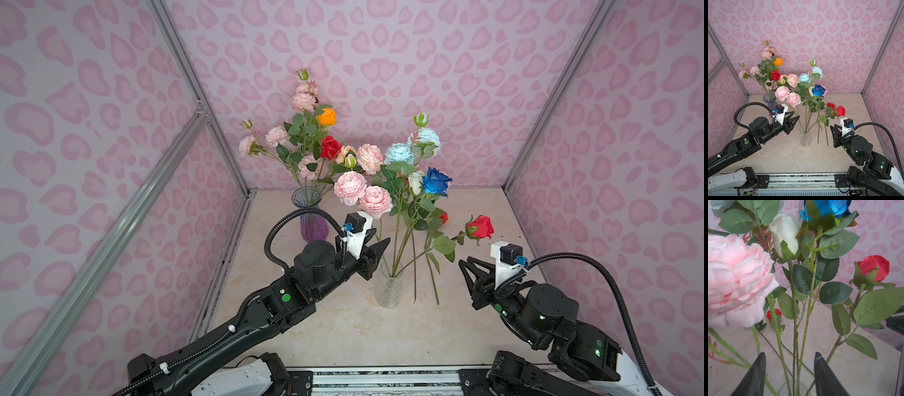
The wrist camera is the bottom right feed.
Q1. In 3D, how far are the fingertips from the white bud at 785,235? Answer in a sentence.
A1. Measured from the fingertips, the white bud at 785,235 is 13.3 centimeters away.

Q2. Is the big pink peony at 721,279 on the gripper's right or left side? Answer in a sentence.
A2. To reach the big pink peony at 721,279, the hand has to go left.

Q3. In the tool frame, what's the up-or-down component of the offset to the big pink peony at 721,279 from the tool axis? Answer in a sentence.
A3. According to the wrist camera, the big pink peony at 721,279 sits relative to the claw's center line at 6.5 centimeters up.

